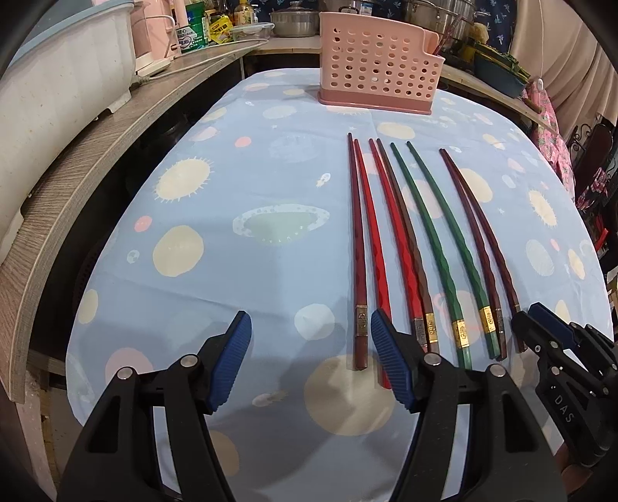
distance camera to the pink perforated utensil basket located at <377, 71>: 10.1in
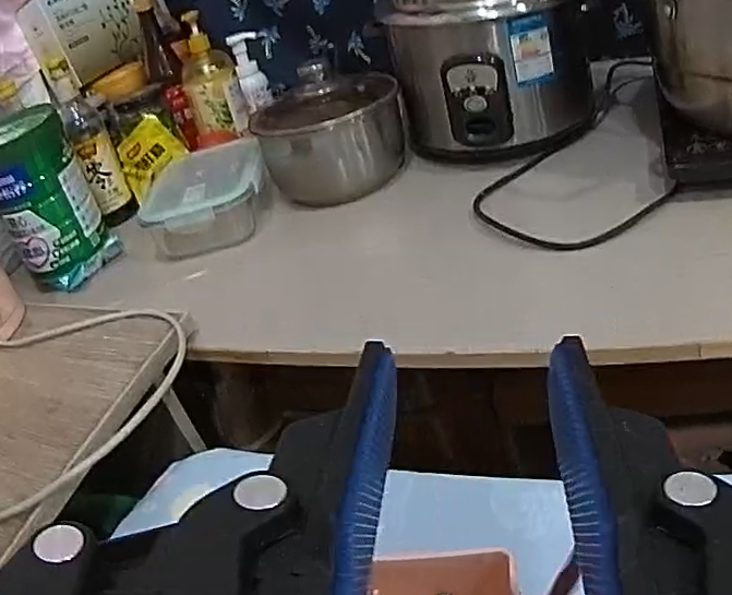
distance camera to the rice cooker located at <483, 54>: 27.1in
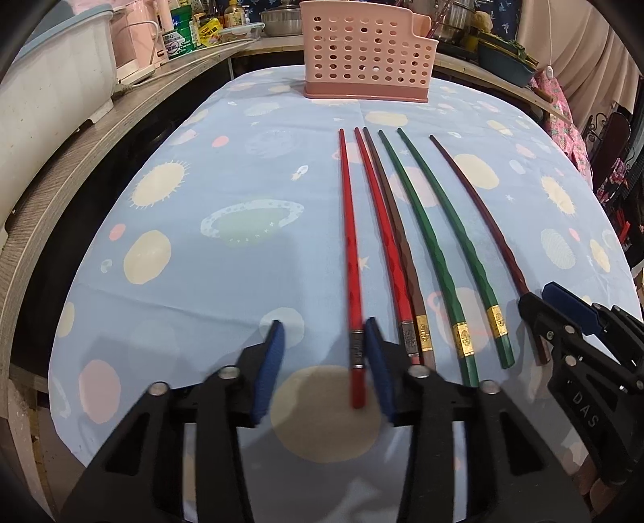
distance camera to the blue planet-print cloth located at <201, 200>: 7.1in
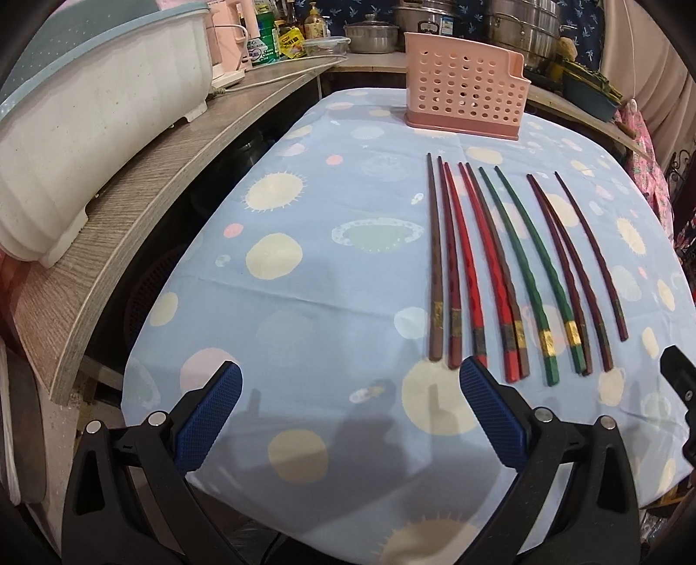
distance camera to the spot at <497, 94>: 10.4in
